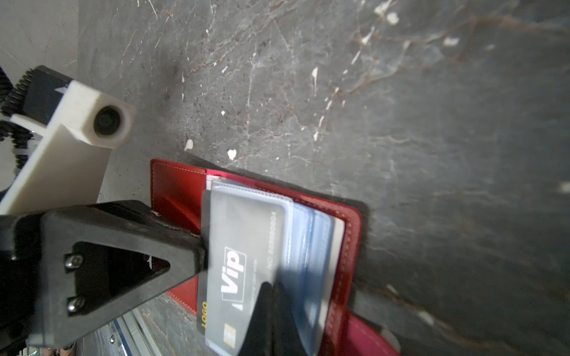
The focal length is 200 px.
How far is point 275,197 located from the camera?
0.096 meters

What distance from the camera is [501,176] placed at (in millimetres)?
57

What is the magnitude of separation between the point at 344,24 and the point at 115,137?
14.5cm

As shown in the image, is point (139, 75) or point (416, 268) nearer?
point (416, 268)

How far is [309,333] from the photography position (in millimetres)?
85

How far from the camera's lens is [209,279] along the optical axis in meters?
0.122

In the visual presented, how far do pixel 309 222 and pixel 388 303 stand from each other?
4.0cm

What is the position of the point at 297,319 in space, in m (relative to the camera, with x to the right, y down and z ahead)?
(0.008, 0.045, 0.068)

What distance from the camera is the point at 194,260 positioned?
0.383 feet

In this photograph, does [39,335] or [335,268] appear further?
[39,335]

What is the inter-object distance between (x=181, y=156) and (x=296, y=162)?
11.1 centimetres

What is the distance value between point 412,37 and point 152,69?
218 mm

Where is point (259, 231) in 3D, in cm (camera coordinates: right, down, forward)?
(-0.7, 2.5, 10.0)

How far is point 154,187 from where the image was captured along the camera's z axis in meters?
0.164

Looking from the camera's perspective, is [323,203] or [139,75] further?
[139,75]

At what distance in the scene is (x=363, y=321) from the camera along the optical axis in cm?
8.0

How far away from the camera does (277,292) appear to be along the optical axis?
8.3 cm

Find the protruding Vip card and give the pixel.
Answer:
(234,271)
